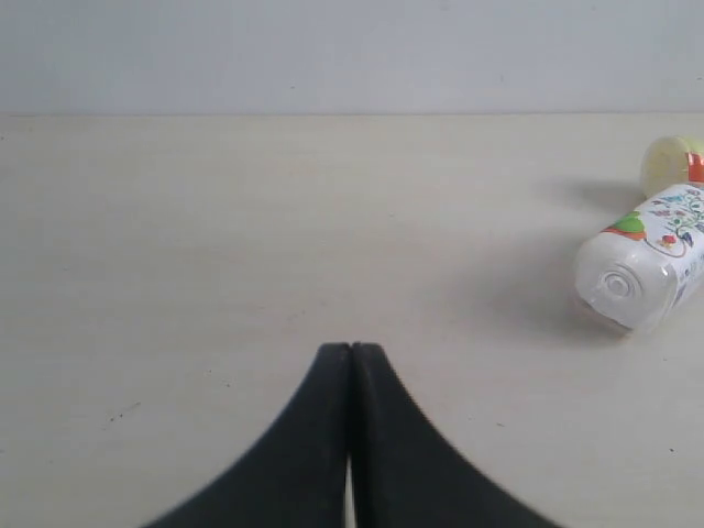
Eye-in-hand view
How much is the distance from the surface at <518, 47> to the surface at <668, 123>? Round it. Use a full sentence.
The distance of the surface at <518, 47> from the surface at <668, 123> is about 20 cm.

how far away is the surface at <370, 105> from the camera in this shot
Round it. Use a full sentence.
From the look of it, the surface at <370, 105> is 65 cm from the camera.

From the camera, how far is the surface at <273, 22>? Round it. Use a full sentence.
The estimated depth of the surface at <273, 22> from the camera is 60 cm.

